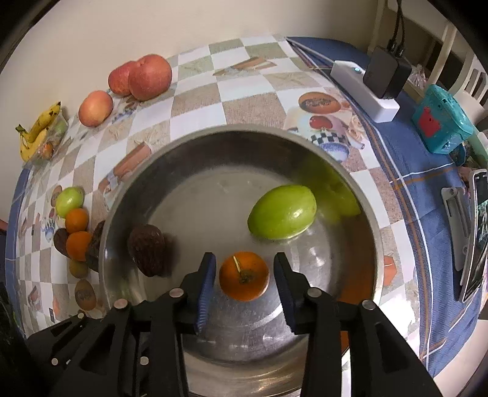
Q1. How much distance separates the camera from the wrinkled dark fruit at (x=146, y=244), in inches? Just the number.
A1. 5.3

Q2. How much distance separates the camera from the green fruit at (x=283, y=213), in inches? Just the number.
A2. 4.9

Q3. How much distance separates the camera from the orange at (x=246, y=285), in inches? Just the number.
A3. 4.5

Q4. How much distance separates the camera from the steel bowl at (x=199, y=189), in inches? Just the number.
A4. 6.8

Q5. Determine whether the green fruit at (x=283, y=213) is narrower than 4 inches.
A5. yes

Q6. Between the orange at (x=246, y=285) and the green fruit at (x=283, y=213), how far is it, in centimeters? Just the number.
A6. 5.4

